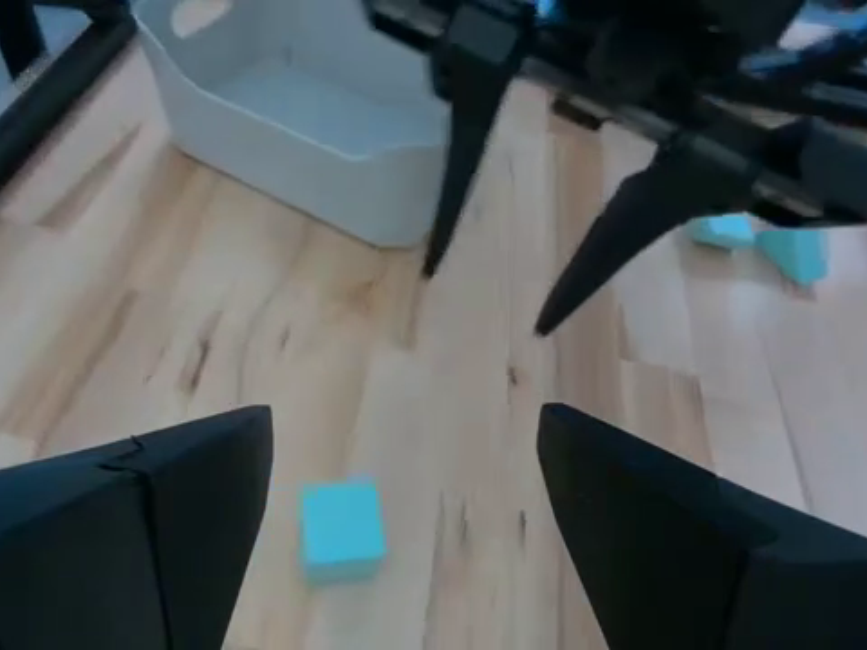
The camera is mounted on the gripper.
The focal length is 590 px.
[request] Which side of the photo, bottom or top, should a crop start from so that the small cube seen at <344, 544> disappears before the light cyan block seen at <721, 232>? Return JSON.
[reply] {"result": "bottom"}
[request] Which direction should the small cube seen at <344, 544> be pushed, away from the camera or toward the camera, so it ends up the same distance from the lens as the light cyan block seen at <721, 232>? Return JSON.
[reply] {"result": "away from the camera"}
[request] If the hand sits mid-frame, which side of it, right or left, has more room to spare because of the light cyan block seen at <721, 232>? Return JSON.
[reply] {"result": "left"}
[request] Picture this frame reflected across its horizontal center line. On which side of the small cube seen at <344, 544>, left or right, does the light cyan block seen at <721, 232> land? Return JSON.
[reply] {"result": "right"}
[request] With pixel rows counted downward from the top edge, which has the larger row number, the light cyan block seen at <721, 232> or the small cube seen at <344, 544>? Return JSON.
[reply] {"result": "the small cube"}
